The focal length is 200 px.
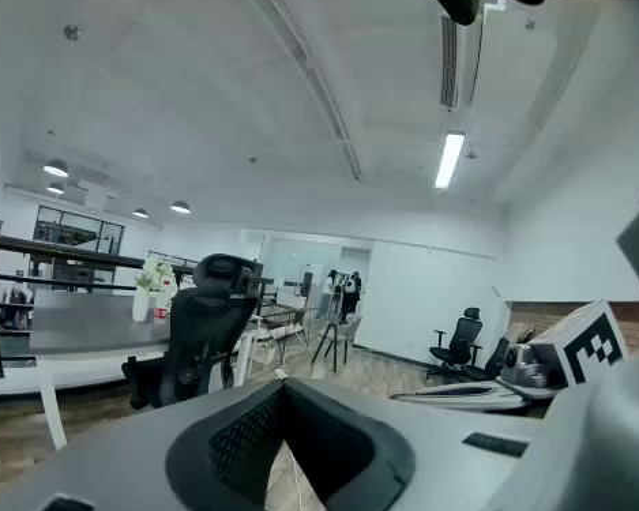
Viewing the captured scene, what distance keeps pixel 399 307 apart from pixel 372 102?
323.9 cm

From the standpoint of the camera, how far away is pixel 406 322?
3556mm

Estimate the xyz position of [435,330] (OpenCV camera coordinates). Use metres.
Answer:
(1.993, 1.218, 3.193)

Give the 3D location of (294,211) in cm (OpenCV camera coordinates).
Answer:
(-52.0, -95.9, 443.4)

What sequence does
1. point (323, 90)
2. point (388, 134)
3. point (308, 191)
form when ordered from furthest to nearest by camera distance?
point (308, 191) → point (388, 134) → point (323, 90)

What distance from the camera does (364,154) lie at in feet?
11.15

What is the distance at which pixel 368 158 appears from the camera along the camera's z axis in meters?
3.56

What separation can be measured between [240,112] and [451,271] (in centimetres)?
433.7

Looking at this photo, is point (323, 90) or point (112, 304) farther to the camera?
point (323, 90)

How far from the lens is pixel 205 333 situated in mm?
784

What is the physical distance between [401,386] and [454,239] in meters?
2.66

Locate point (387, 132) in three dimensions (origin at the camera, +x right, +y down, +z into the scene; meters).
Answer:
(1.043, -1.812, 2.839)

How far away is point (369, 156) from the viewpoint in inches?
139.15

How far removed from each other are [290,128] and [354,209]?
6.287 ft

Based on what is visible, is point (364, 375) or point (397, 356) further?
point (397, 356)

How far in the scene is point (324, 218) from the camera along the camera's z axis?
167.64 inches

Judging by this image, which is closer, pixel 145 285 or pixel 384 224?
pixel 145 285

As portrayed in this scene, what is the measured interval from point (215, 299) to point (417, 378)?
3.24 metres

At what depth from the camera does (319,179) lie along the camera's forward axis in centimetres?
441.3

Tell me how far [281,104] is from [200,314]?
118.68 inches

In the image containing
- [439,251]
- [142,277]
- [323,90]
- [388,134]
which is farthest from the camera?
[439,251]

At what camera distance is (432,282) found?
354.4 cm

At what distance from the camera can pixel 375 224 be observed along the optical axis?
3972mm
